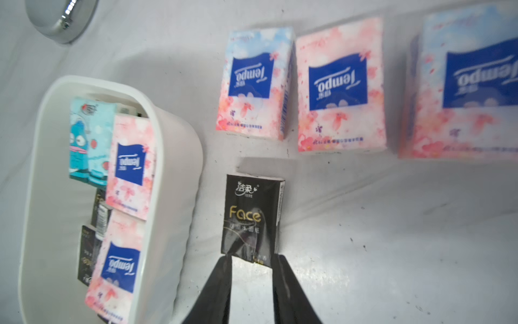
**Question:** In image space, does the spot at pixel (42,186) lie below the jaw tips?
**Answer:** no

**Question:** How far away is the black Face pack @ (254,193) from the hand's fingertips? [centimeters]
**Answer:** 5.1 cm

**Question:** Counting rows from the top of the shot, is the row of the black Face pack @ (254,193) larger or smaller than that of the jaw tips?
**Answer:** smaller

